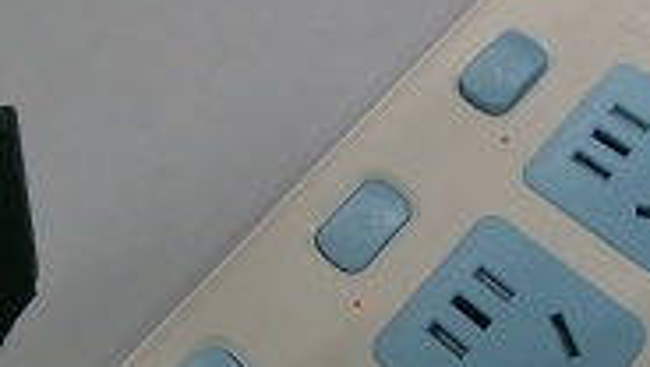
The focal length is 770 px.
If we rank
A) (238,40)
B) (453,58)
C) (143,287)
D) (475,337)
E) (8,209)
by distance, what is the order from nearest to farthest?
(8,209) < (475,337) < (453,58) < (143,287) < (238,40)

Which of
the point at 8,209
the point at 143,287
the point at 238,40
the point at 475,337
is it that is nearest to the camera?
the point at 8,209

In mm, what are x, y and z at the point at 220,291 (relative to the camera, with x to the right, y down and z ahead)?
(-19, 19, 142)

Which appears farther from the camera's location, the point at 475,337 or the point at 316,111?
the point at 316,111

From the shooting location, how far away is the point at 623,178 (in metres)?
0.139

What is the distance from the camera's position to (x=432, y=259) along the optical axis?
0.138 meters

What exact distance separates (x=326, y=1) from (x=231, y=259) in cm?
8.8

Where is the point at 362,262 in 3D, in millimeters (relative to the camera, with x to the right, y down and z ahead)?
(7, 14, 140)

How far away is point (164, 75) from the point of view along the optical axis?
202mm

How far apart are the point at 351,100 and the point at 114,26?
0.235 feet

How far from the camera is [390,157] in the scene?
5.83 inches

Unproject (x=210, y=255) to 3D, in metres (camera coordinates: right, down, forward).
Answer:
(-0.026, 0.016, 0.180)

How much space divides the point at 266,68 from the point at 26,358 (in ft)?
0.290

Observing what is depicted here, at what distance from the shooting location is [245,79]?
197 mm

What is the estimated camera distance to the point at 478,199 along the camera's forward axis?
142mm

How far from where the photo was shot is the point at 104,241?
0.608ft

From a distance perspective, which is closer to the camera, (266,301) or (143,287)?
(266,301)

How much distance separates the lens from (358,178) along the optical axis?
0.147 m

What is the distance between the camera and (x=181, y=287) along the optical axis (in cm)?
17.8

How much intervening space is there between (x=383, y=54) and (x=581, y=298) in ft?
0.285

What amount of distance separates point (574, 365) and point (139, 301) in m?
0.097

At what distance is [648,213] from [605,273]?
0.046 ft

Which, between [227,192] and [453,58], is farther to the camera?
[227,192]
